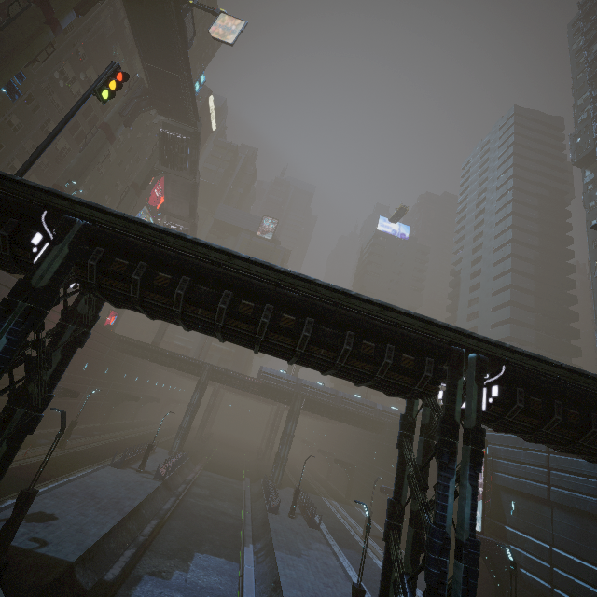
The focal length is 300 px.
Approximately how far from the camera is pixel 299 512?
3123 centimetres

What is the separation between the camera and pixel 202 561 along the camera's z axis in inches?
735

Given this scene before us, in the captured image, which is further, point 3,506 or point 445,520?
point 3,506

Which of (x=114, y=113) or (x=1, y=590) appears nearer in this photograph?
(x=1, y=590)

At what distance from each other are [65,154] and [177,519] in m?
42.1

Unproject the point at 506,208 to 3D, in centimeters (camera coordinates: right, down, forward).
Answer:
(3848, -1661, 5509)

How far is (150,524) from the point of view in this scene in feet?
64.0

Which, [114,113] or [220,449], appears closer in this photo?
[114,113]

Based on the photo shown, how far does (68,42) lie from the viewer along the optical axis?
106ft

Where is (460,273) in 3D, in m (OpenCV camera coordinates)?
(34.73, -5.31, 64.06)

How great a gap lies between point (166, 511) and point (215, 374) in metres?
20.0

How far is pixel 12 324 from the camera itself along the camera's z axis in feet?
27.3

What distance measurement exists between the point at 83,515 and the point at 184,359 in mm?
24502

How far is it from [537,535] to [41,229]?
30.0 m

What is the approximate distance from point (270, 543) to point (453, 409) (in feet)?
67.3

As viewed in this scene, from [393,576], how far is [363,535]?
2384cm

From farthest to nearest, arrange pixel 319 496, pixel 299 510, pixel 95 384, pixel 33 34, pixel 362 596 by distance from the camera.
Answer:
pixel 319 496 > pixel 95 384 > pixel 299 510 > pixel 33 34 > pixel 362 596

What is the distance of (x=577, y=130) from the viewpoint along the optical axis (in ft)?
141

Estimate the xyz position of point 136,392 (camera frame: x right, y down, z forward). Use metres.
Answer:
(-29.50, 17.09, 54.41)

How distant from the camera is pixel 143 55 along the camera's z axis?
104ft

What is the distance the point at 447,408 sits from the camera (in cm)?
958

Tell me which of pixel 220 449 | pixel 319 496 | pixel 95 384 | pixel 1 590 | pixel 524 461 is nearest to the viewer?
pixel 1 590

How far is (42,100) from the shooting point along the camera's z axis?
3166cm
